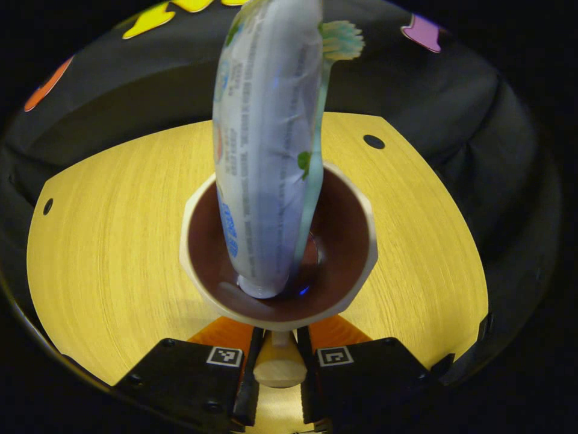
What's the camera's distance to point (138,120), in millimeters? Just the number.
291

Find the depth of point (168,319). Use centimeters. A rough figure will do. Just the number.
19

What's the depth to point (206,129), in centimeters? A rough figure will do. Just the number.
30

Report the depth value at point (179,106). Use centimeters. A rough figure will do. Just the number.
30

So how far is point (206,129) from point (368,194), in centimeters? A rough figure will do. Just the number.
31

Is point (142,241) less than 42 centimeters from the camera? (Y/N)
Y

